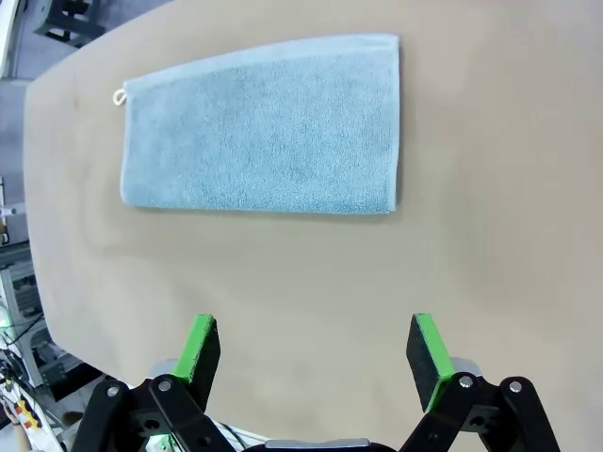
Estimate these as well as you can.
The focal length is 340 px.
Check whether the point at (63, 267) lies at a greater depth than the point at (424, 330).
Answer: yes
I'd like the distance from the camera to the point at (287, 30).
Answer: In this image, the depth of the point at (287, 30) is roughly 31.0 centimetres.
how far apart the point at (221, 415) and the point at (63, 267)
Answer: The straight-line distance between the point at (221, 415) and the point at (63, 267) is 40.8 centimetres.
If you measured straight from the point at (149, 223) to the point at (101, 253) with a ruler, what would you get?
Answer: distance from the point at (149, 223) to the point at (101, 253) is roughly 13.7 centimetres
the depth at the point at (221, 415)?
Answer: From the lens, the point at (221, 415) is about 44.5 centimetres away.
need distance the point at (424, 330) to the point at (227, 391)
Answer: The straight-line distance between the point at (424, 330) and the point at (227, 391) is 38.9 centimetres.
